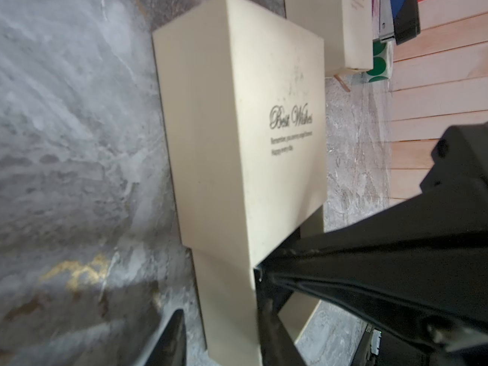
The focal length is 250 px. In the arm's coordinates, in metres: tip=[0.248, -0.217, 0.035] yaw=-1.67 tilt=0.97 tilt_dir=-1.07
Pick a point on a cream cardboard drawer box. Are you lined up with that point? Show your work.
Cream cardboard drawer box: at (241, 67)
Where the gripper would land, going straight down: (223, 316)
Error right in the picture ≈ -0.012 m (as if seen from straight overhead; perspective puts the point's pixel right of the landing spot)
Error up in the picture ≈ 0.080 m
Picture right, in the arm's axes = (cos(yaw), sin(yaw)) = (cos(-1.67), sin(-1.67)) = (-0.099, -0.995)
Picture up, in the arm's axes = (-sin(yaw), cos(yaw)) = (0.995, -0.099)
Move = error right × picture right + error up × picture up = -0.012 × (-0.099, -0.995) + 0.080 × (0.995, -0.099) = (0.081, 0.004) m
Target = tip + move = (0.248, -0.217) + (0.081, 0.004) = (0.329, -0.213) m
Distance to move = √(0.081² + 0.004²) = 0.081 m
Lined up (within 0.02 m)? 0.081 ≥ 0.02, so no
